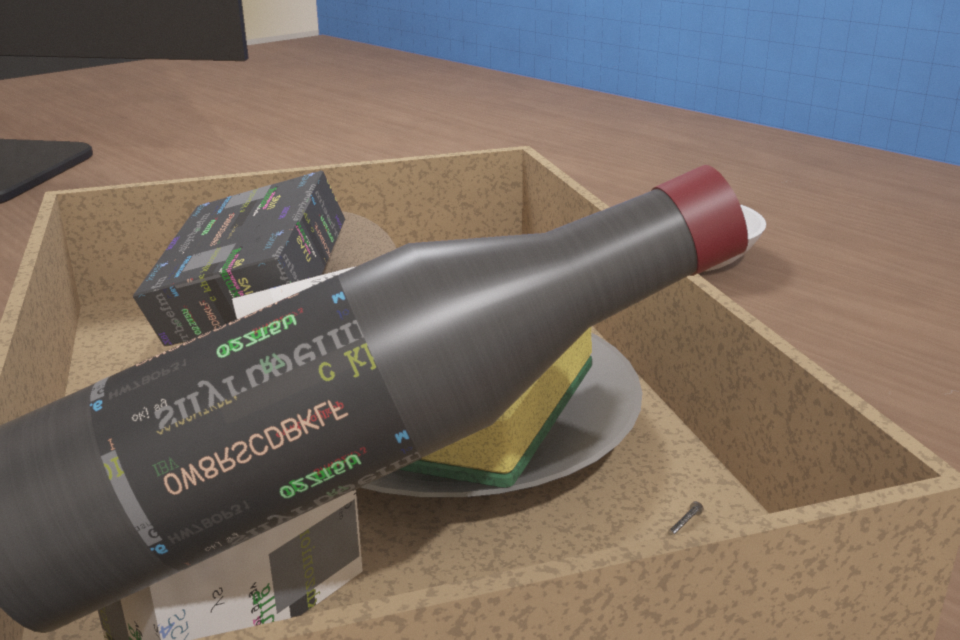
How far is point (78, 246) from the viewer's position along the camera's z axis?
0.56 metres

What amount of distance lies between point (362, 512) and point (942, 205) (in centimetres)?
56.3

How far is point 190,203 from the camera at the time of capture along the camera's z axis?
57.4cm

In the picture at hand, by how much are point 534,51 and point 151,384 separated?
0.99 m

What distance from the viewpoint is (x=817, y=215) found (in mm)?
721

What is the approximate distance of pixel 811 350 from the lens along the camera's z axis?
524 mm

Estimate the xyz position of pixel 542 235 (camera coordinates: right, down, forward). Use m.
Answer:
(0.019, -0.025, 0.281)

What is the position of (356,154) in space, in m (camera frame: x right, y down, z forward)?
(-0.116, -0.155, 0.886)

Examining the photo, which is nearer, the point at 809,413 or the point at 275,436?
the point at 275,436

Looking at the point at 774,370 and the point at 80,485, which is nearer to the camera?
the point at 80,485

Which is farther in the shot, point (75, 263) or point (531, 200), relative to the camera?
point (531, 200)

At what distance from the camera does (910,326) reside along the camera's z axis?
1.802ft

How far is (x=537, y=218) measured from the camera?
0.61 meters

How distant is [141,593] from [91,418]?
0.219 ft

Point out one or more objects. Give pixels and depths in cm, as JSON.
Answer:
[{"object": "bottle", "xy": [320, 395], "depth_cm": 25.1}]

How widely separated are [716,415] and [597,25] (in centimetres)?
76.8

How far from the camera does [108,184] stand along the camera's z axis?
0.81m

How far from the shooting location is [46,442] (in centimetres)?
25.1
